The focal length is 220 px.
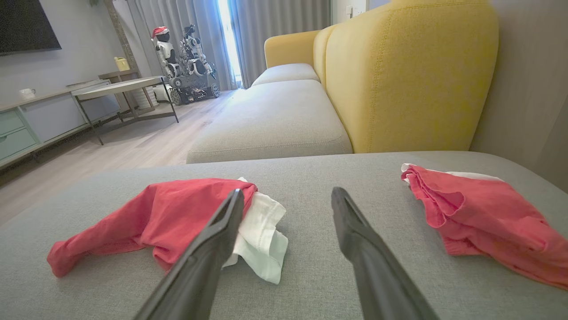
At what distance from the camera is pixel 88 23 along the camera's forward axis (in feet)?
8.04

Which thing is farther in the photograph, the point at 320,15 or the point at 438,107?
the point at 320,15

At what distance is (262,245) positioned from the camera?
23.3 centimetres

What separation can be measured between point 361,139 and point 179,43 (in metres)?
3.88

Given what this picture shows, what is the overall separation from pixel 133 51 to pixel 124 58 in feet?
1.81

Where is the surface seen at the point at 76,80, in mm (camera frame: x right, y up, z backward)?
(-2297, 1072, -2306)

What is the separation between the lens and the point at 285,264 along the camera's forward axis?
0.26m

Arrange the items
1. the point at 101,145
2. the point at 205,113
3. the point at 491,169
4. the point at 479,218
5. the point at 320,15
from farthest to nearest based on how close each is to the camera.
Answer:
the point at 320,15
the point at 205,113
the point at 101,145
the point at 491,169
the point at 479,218

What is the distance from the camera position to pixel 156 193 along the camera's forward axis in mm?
284

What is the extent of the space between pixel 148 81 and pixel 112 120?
3.158ft

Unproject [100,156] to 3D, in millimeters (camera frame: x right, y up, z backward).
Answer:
(-1502, 170, -1746)

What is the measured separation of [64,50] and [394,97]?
330.2cm

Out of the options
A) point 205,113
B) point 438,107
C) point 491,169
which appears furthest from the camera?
point 205,113

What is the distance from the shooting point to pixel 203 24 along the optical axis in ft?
10.76

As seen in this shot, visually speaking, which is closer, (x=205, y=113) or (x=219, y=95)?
(x=205, y=113)

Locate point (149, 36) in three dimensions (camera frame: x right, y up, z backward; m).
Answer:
(-2.128, 2.218, -3.356)

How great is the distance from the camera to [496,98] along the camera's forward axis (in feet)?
1.68

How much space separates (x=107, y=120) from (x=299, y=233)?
3052mm

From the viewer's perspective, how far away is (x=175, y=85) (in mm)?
3148

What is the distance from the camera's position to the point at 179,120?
7.904 ft

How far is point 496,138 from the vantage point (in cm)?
52.9

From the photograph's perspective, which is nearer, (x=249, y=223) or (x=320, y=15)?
(x=249, y=223)

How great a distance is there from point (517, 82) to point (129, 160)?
2.03m
